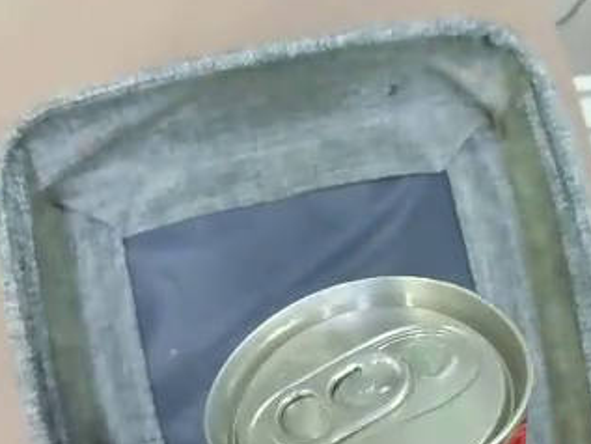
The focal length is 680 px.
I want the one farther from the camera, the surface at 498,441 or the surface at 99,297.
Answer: the surface at 99,297
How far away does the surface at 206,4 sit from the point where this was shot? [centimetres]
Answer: 35.0 centimeters
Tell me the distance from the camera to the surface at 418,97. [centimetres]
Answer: 30.9 centimeters
